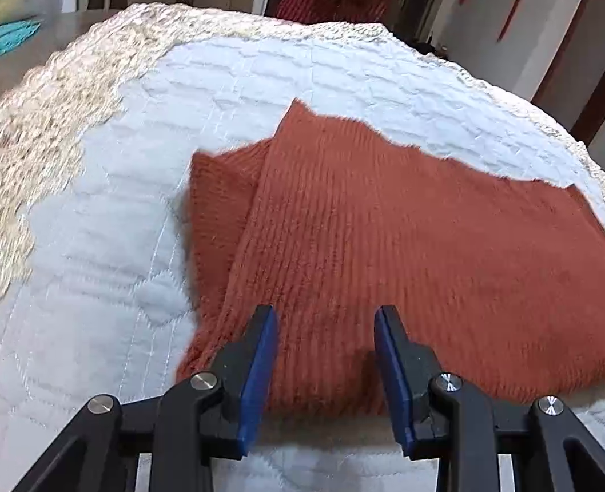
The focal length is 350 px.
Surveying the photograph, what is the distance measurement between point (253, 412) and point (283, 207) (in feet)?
0.35

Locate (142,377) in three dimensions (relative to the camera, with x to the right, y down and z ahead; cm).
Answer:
(-6.2, 5.1, 12.0)

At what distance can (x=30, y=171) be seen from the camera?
0.565 ft

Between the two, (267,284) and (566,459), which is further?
(267,284)

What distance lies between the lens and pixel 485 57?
218.0 cm

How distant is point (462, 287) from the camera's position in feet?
0.52

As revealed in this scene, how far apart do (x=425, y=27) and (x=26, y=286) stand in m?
3.79

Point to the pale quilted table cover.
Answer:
(110, 263)

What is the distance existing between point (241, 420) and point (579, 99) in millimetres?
3333

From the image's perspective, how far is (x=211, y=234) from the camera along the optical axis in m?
0.16

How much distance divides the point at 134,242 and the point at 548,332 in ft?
0.70

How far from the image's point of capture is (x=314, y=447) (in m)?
0.12

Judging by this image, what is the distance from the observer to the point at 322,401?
0.375 ft

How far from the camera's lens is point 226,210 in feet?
0.55

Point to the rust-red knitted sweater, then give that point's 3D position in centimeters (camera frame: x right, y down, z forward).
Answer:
(414, 241), at (5.7, -0.2, 17.3)

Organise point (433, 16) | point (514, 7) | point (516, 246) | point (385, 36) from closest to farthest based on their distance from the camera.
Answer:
point (516, 246), point (385, 36), point (514, 7), point (433, 16)

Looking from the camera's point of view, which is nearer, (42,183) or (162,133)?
(42,183)

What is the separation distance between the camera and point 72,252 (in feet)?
0.48

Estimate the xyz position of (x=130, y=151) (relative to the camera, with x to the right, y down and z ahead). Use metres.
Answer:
(-0.110, -0.057, 0.199)
